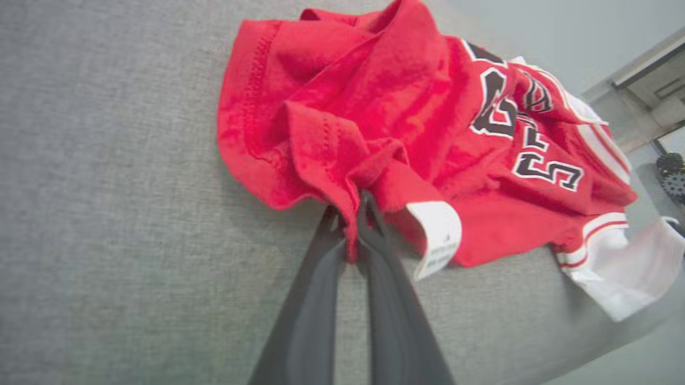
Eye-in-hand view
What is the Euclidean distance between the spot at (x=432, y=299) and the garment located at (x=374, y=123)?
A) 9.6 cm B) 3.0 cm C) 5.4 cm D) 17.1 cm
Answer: A)
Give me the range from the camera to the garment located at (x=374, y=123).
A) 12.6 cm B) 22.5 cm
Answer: A)
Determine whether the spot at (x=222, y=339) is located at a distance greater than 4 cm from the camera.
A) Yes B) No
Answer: A)
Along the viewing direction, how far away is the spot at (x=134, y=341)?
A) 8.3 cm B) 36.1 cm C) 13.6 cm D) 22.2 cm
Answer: A)
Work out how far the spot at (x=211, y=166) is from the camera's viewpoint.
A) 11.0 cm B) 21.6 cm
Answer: A)
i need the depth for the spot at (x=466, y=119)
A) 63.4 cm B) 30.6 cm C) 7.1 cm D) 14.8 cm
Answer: D)
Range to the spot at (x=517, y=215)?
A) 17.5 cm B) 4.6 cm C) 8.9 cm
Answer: A)
